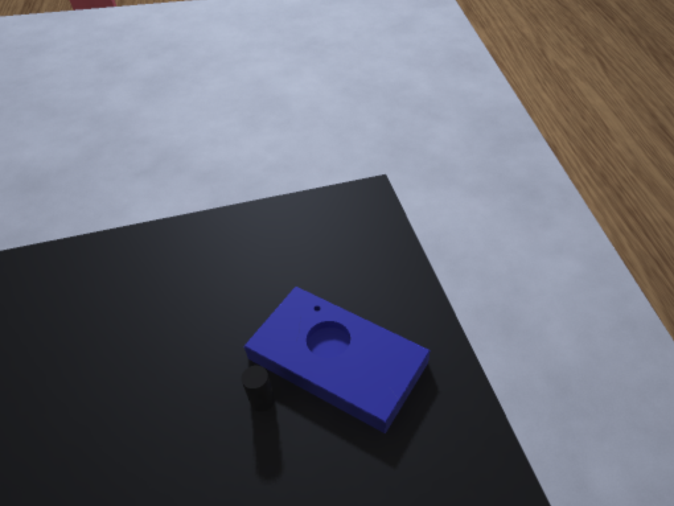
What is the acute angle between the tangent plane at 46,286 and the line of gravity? approximately 90 deg
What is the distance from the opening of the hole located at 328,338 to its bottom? approximately 0.7cm
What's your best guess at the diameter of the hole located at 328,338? approximately 2.7cm
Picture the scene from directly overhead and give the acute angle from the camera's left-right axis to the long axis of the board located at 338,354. approximately 33 deg
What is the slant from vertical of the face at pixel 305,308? approximately 90 deg
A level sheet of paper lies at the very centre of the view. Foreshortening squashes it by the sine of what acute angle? approximately 47 deg
